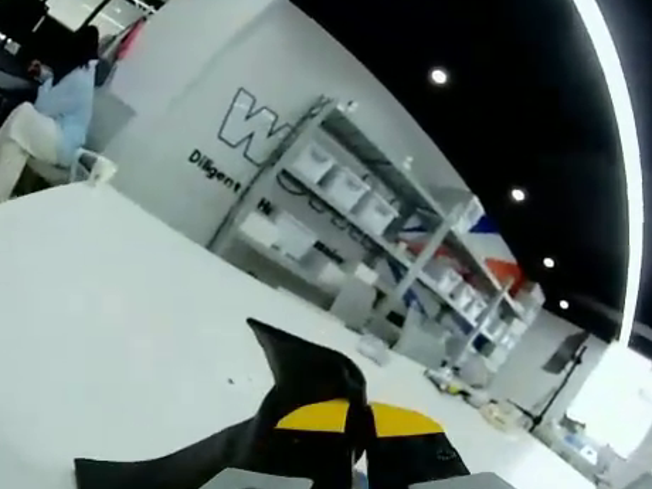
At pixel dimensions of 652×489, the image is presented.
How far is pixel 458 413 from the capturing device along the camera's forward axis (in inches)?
36.23

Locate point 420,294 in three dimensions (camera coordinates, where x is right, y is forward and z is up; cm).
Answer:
(116.2, 356.5, -61.0)

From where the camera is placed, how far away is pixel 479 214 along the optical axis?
2921 mm

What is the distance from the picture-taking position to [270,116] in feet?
7.828

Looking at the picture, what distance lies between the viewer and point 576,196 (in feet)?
8.103

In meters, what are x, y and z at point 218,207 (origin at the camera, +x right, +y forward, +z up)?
(-0.911, 2.437, 0.319)

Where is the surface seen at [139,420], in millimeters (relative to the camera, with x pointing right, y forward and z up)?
(-187, 212, -161)

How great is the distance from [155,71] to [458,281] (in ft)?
11.429

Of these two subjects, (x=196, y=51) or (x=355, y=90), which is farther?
(x=355, y=90)

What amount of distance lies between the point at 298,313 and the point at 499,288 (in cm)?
328.0

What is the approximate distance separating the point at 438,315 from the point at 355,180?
8.234 feet

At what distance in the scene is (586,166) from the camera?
6.749 ft

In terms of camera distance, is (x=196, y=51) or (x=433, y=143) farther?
(x=433, y=143)

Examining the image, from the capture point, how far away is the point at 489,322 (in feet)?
11.758

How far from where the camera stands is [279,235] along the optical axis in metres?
2.299

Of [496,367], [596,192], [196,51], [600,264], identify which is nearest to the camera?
[196,51]

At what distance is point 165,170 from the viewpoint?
7.096ft

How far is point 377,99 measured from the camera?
2692 mm

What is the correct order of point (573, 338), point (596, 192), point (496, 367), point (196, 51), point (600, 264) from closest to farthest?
point (573, 338)
point (196, 51)
point (596, 192)
point (600, 264)
point (496, 367)

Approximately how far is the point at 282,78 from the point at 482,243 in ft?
11.043

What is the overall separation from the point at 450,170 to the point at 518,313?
2430 millimetres

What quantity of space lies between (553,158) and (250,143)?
115.11 inches

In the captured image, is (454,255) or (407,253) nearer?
(407,253)
